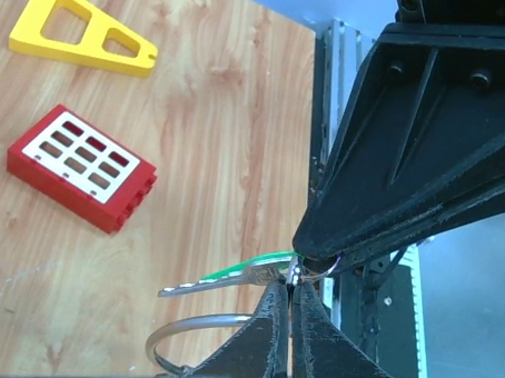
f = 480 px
State which way the red block located at (66,156) must move sideways for it to be horizontally centred in the photo. Return JSON.
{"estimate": "right"}
With an aperture of 3 centimeters, is the gripper too narrow for the red block located at (66,156)? Return JSON.
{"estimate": true}
